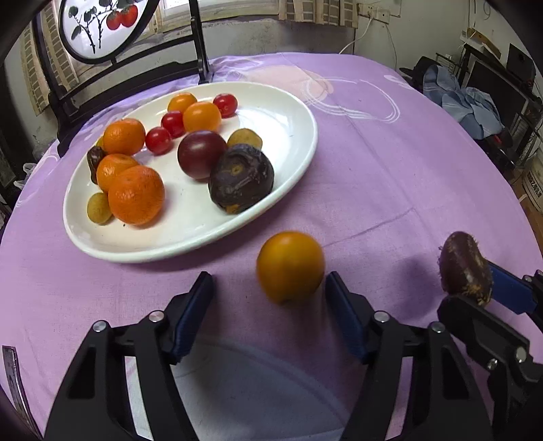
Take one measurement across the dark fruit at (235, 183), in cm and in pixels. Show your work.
Actual span: about 4.2 cm
Endpoints: (216, 203), (264, 155)
Span in pixels = sqrt((264 - 216)^2 + (203 - 155)^2) = 68 px
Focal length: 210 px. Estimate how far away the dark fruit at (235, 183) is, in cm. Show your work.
Depth = focal length * actual span / span in pixels = 210 * 4.2 / 68 = 13.0 cm
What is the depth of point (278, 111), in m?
0.201
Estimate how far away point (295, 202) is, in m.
0.154
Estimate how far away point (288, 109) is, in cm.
19.1
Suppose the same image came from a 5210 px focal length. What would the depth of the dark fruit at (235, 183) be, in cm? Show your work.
Depth = focal length * actual span / span in pixels = 5210 * 4.2 / 68 = 321.8 cm
